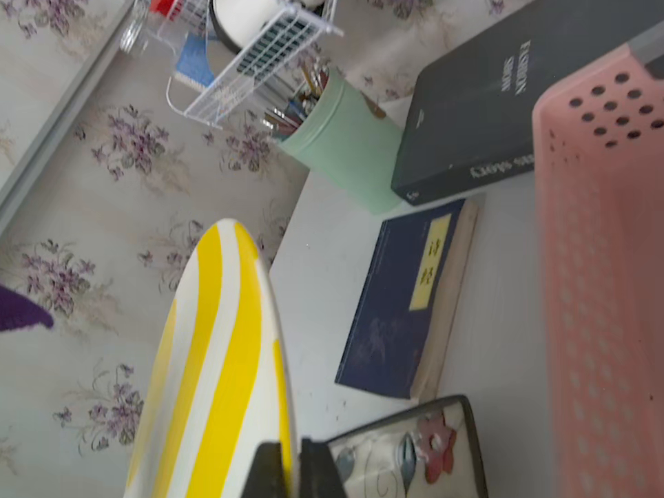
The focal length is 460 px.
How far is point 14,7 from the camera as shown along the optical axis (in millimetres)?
606

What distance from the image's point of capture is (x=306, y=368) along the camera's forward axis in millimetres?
580

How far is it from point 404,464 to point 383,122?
33.8cm

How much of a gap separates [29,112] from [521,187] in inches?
25.66

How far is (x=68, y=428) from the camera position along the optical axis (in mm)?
654

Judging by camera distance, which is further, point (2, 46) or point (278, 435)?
point (2, 46)

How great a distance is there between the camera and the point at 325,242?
68.0 cm

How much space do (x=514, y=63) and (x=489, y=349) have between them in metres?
0.256

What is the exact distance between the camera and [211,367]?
0.508 feet

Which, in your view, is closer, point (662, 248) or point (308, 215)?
point (662, 248)

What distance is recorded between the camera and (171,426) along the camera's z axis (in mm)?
172

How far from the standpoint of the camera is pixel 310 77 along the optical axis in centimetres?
52.5

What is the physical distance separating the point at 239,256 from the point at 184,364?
0.050 m

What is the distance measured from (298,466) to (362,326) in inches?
16.96

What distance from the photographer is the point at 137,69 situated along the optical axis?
2.341 feet

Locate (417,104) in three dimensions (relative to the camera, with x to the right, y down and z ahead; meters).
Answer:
(0.102, -0.166, 0.564)

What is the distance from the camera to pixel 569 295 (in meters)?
0.286

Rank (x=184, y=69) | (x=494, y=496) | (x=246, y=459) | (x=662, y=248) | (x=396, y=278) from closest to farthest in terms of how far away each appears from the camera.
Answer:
(x=246, y=459) → (x=662, y=248) → (x=494, y=496) → (x=396, y=278) → (x=184, y=69)

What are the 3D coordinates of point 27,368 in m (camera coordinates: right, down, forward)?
(-0.428, 0.155, 0.624)

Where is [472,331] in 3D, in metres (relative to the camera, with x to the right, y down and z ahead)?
(0.117, 0.063, 0.417)

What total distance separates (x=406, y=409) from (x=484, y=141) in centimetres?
23.9

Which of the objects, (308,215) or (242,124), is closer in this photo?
(308,215)

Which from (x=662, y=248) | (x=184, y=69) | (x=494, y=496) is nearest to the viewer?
(x=662, y=248)
